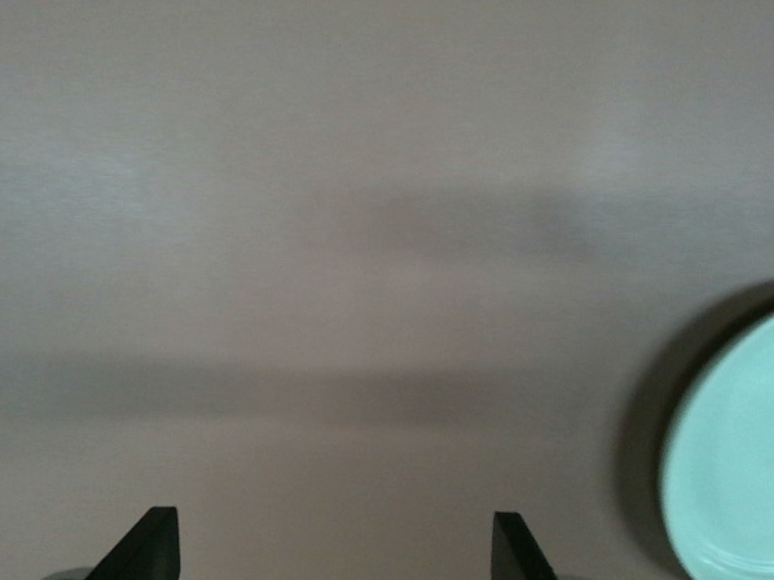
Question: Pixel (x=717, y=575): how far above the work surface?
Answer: 0.019 meters.

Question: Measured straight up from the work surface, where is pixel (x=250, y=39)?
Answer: 0.000 meters.

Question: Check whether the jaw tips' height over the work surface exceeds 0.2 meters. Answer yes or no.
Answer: No.

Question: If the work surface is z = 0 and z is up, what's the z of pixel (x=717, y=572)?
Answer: 0.018 meters.

